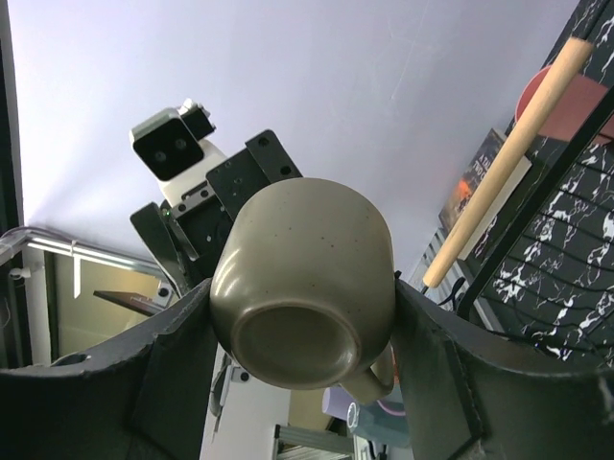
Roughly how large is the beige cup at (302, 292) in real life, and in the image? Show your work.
Real span ≈ 7.2 cm
Opposite edges: (301, 388), (304, 178)
Span in the image = √((304 - 301)² + (388 - 178)²) = 210 px
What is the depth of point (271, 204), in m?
0.130
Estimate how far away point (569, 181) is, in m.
0.503
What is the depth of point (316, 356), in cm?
12.3
